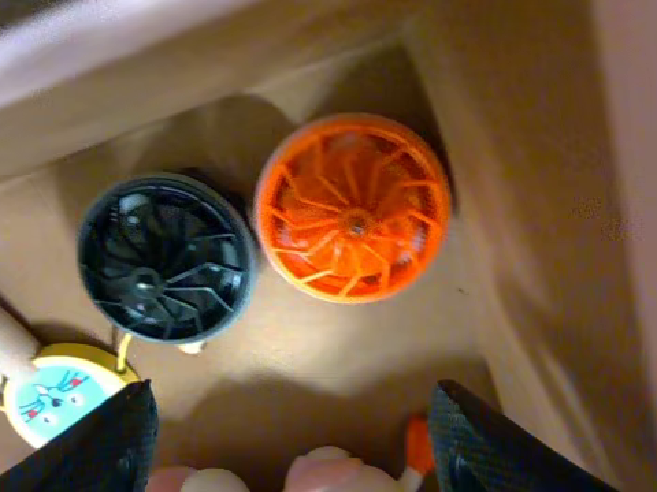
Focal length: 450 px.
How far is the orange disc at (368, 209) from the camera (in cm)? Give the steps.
Real size ≈ 5.3 cm
Edges: (256, 209), (449, 209)
Apparent size = 449 - 256 = 193 px
Distance = focal length * real size / apparent size = 450 * 5.3 / 193 = 12.4 cm
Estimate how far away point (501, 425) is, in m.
0.071
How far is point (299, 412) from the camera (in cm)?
17.0
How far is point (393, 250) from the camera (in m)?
0.126
